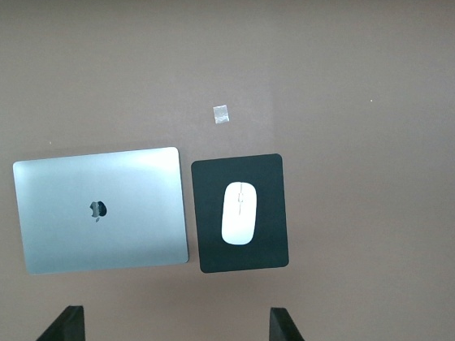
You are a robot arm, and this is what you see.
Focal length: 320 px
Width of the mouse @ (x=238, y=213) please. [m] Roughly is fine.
0.06 m.

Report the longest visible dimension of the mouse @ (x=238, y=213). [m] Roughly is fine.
0.11 m.

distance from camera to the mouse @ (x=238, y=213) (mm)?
552 mm.

